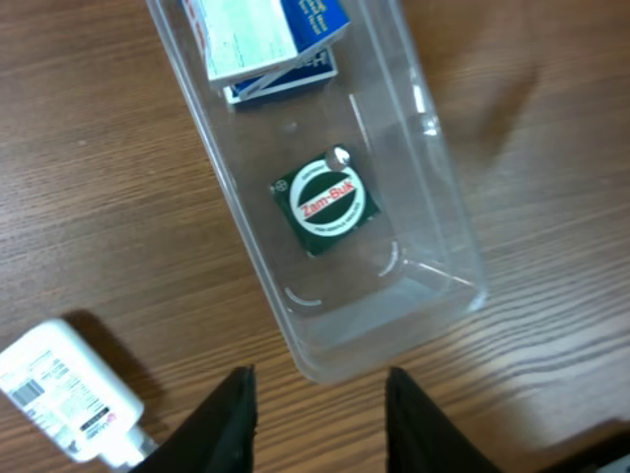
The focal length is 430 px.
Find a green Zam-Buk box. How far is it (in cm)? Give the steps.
Location: (320, 196)
Opposite edges: (289, 222), (361, 180)
Span in the image = sqrt((361 - 289)^2 + (222 - 180)^2) = 83 px
Actual span: about 5.9 cm
Distance = focal length * actual span / span in the image = 430 * 5.9 / 83 = 30.6 cm
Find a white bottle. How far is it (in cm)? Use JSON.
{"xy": [50, 373], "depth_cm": 28.0}
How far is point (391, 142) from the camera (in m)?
0.324
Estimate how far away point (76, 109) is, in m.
0.303
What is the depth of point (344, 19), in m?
0.250
